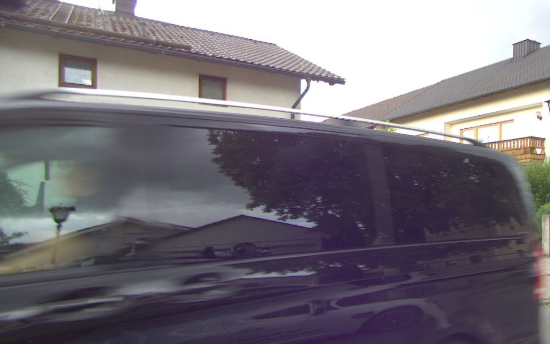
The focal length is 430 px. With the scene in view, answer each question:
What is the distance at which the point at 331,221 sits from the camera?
81.1 inches

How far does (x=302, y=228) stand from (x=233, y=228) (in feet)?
1.26

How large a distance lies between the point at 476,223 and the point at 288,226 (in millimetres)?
1299

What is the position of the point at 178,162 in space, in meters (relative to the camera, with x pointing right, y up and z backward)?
(-0.41, 0.03, -1.91)

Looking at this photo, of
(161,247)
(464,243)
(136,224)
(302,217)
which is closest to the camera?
(136,224)

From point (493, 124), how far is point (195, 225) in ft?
77.4

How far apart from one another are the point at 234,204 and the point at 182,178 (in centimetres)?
70

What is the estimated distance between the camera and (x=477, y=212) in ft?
8.62

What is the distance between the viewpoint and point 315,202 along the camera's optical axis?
2.08 meters

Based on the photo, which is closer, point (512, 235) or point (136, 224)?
point (136, 224)

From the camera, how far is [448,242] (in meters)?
2.33

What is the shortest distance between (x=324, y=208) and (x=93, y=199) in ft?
3.34

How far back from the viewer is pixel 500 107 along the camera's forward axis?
813 inches

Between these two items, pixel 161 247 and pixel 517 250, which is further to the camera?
pixel 161 247

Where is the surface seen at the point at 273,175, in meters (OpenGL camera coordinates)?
(-0.01, -0.02, -2.31)

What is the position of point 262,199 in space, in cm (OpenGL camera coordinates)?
(-7, -15, -239)

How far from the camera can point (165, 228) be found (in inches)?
75.9

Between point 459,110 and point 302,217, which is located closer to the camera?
point 302,217

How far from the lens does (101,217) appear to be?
174 cm

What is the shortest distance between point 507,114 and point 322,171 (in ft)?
72.5

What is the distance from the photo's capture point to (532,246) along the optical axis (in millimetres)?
2648

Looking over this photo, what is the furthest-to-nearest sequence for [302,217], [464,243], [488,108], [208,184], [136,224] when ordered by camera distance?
1. [488,108]
2. [208,184]
3. [464,243]
4. [302,217]
5. [136,224]

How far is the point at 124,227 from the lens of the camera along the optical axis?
182 centimetres
